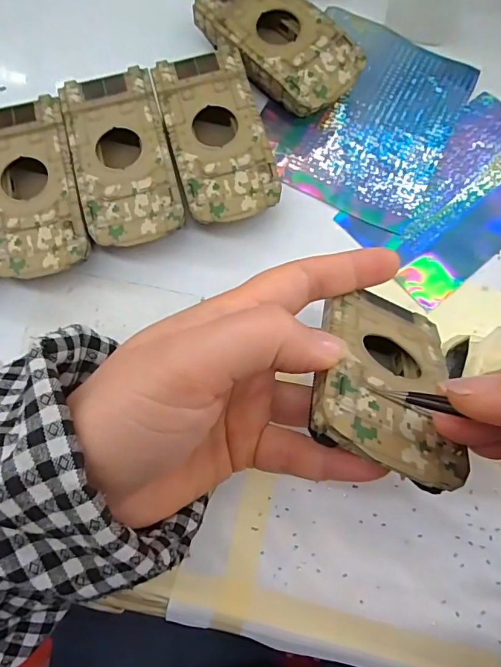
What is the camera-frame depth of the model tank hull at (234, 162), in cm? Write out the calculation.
Edge pixels: (193, 56), (239, 220)
True span across the line of sight ≈ 9.4 cm
Span in the image = √((239 - 193)² + (220 - 56)²) = 170 px
Focal length ≈ 450 px
Depth = focal length · true span / span in the image = 450 · 9.4 / 170 = 24.9 cm
